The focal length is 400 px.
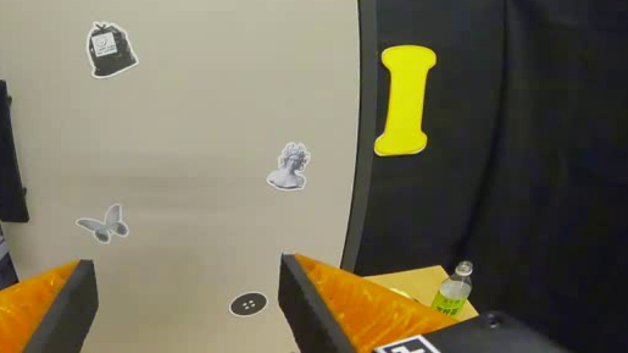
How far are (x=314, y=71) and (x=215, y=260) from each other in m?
0.23

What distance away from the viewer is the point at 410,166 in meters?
1.06

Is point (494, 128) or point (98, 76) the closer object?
point (98, 76)

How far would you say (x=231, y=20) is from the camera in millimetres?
301

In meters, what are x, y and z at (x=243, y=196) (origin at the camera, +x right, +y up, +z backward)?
(-0.065, -0.021, -0.369)

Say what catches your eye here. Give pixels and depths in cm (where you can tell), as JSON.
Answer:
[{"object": "dark upright handle", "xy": [0, 149]}, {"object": "green label", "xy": [446, 304], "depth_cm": 66.5}, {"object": "tall beige shoe cabinet door", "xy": [166, 92], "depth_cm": 31.0}]

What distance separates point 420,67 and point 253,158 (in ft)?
2.41

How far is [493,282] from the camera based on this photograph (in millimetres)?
1164

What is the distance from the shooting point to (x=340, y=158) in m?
0.38

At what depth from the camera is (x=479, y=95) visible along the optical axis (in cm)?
103.2

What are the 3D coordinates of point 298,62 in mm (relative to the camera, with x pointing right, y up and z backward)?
(-11, 111, -332)

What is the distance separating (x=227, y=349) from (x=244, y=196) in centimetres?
25.7

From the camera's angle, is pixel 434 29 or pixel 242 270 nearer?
pixel 242 270

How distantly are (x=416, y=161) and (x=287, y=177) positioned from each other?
2.470ft

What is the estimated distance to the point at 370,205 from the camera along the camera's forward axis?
1084 millimetres

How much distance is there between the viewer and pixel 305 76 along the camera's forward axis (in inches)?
13.34

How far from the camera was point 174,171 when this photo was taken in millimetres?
341

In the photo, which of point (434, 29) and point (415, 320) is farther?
point (434, 29)
